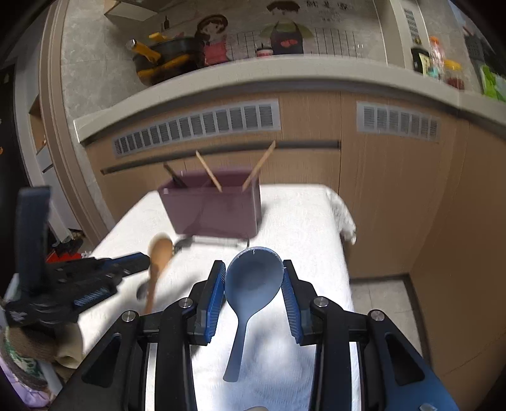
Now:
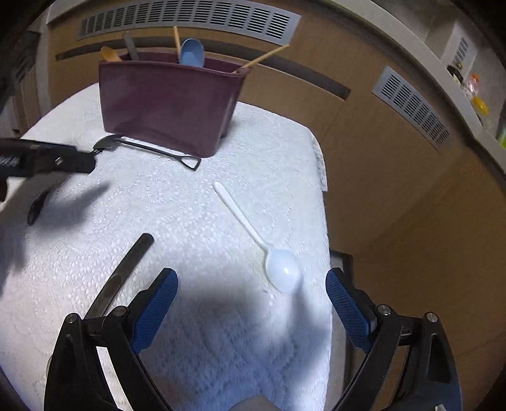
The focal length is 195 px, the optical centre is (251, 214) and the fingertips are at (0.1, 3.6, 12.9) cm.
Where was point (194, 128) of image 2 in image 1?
[237, 224]
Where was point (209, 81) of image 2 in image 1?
[235, 198]
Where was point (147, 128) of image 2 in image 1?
[206, 227]
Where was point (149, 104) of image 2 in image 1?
[203, 215]
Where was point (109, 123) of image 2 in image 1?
[179, 228]
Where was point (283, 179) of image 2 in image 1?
[307, 237]
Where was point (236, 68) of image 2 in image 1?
[249, 174]
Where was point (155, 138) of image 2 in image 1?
[214, 233]
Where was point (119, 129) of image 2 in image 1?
[187, 231]
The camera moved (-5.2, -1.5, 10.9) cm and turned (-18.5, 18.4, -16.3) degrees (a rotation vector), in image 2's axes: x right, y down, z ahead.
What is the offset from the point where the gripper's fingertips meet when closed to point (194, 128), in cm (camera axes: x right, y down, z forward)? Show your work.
Match in image 1: (237, 224)
Lens distortion: too large to triangulate
Depth by eye ≈ 18.8 cm
Right of the camera ≈ -6.2 cm
Down from the camera ≈ -9.2 cm
Offset = (right, down, depth) - fingertips = (-6.2, -9.2, 18.8) - (0.1, 3.6, 12.9) = (-6.3, -12.8, 5.9) cm
Is that point where the fingertips would close? no
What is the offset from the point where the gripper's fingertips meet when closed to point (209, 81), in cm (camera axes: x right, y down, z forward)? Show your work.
Match in image 1: (235, 198)
Lens distortion: too large to triangulate
Depth by eye ≈ 14.6 cm
Right of the camera ≈ -3.9 cm
Down from the camera ≈ -12.2 cm
Offset = (right, down, depth) - fingertips = (-3.9, -12.2, 14.6) - (0.1, 3.6, 12.9) = (-4.0, -15.8, 1.7) cm
Is that point where the fingertips would close? no
